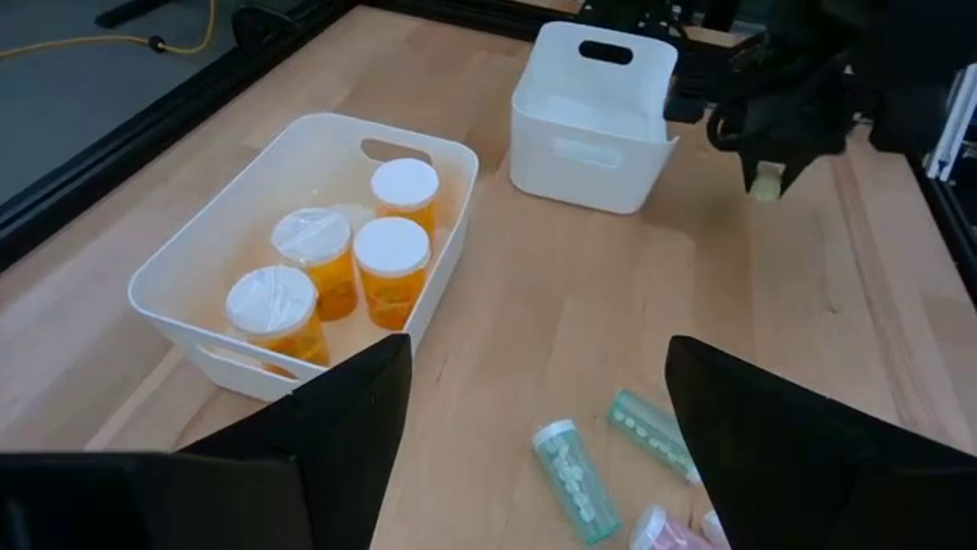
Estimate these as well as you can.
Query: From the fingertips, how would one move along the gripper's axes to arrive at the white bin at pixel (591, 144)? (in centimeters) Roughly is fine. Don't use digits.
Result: Right seven centimetres / up two centimetres / forward thirty-two centimetres.
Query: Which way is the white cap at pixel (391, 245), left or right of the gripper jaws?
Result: Left.
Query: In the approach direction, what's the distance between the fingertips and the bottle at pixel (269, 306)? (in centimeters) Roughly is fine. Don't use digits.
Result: Fourteen centimetres.
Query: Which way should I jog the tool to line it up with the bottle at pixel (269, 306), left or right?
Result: Left.
